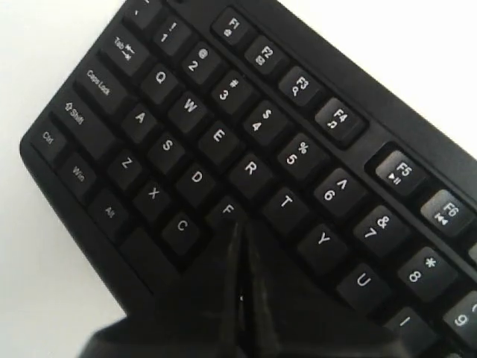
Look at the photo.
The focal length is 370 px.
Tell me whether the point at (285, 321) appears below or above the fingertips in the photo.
below
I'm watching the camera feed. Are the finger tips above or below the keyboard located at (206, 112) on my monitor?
below
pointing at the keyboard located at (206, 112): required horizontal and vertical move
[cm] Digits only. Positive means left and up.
1.4, 4.0
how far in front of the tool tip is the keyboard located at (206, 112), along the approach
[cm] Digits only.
5.1
